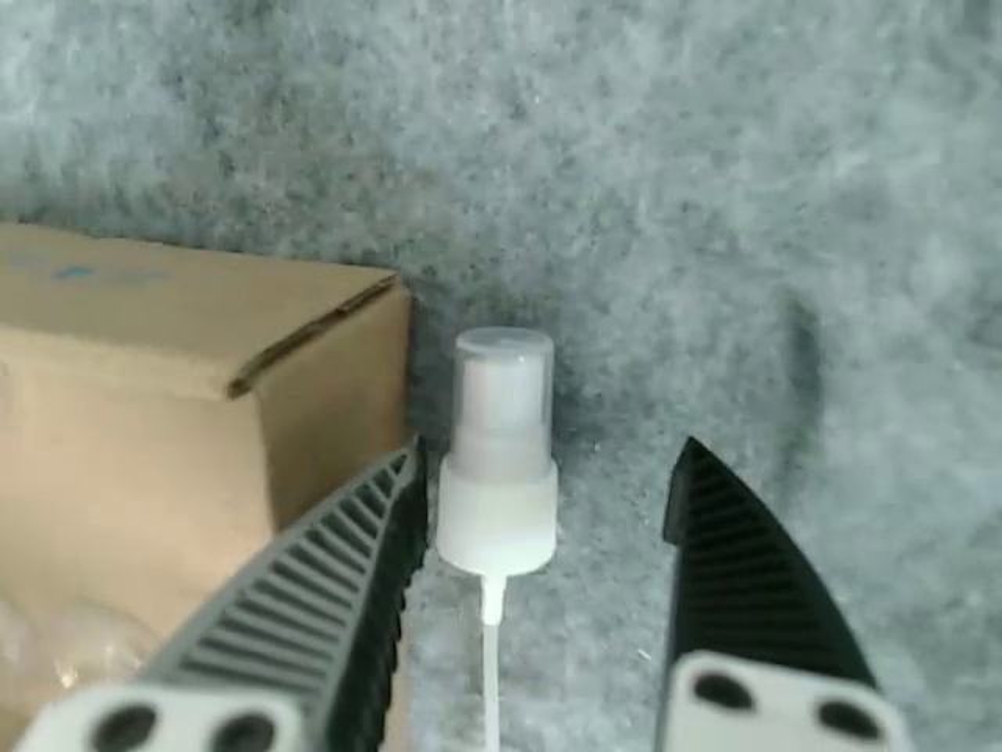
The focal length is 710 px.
To move the view from the white cap near (495, 531) over to the grey felt, should the frame pan right or left?
Answer:
right
Taking horizontal pixel position as a number rising toward the right, does the grey felt score higher than the white cap near (495, 531)?
Answer:
yes
If the camera panned left, would the cardboard box near (193, 395)'s distance from the centre of the view grow?
Answer:
no
